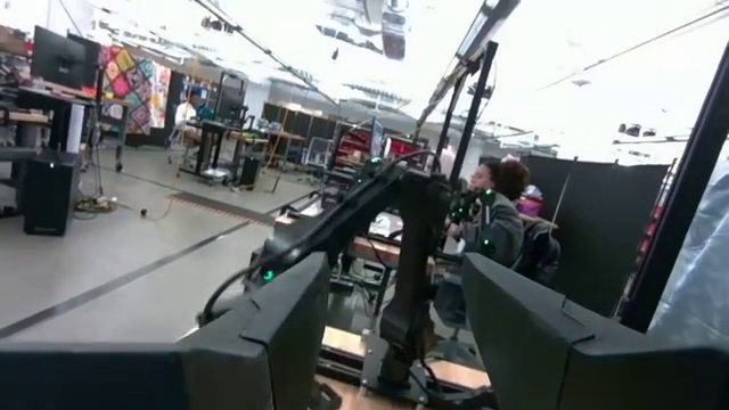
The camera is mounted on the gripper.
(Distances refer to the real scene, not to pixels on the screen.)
**Question:** Work out how far the spot at pixel column 34, row 148 is from the spot at pixel column 409, row 63. Reply in plain English.
**Answer:** Taking depth into account, the spot at pixel column 34, row 148 and the spot at pixel column 409, row 63 are 4.48 meters apart.

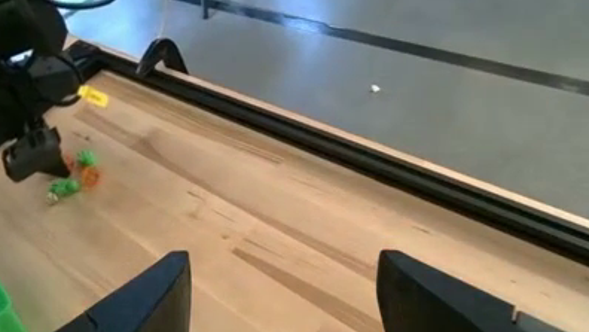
**Question:** Work out how far the spot at pixel column 400, row 270 is from the spot at pixel column 430, row 259. Reply in plain English.
**Answer:** Taking depth into account, the spot at pixel column 400, row 270 and the spot at pixel column 430, row 259 are 0.33 meters apart.

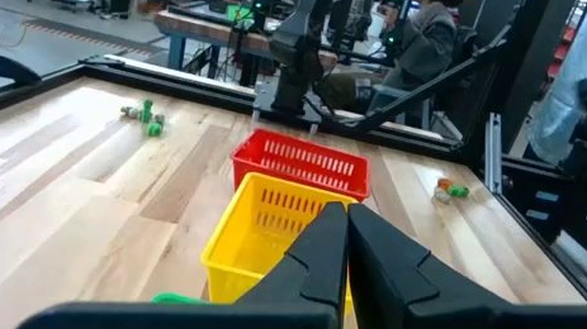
**Question:** Work out how far the spot at pixel column 110, row 111 is from the spot at pixel column 22, row 144. Reply in plain English.
**Answer:** Taking depth into account, the spot at pixel column 110, row 111 and the spot at pixel column 22, row 144 are 0.16 meters apart.

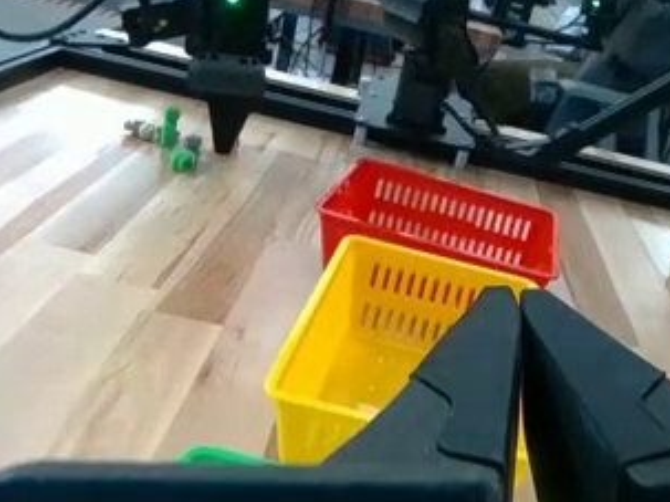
**Question:** Work out how far the spot at pixel column 483, row 447 is from the spot at pixel column 191, row 388. Reply in plain English.
**Answer:** Taking depth into account, the spot at pixel column 483, row 447 and the spot at pixel column 191, row 388 are 0.33 meters apart.

